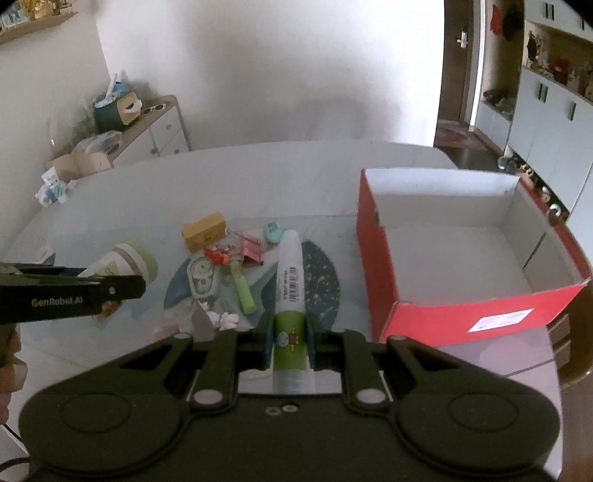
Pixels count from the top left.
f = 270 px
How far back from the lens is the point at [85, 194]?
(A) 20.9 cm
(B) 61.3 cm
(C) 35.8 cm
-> B
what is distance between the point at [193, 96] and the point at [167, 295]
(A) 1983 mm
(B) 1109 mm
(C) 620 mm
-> B
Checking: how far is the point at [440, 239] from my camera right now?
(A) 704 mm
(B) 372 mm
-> B
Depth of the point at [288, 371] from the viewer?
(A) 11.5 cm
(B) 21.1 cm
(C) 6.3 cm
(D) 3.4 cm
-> A
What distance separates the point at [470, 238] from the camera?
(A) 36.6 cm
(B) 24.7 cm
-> A
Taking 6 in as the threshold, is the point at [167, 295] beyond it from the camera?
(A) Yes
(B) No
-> A
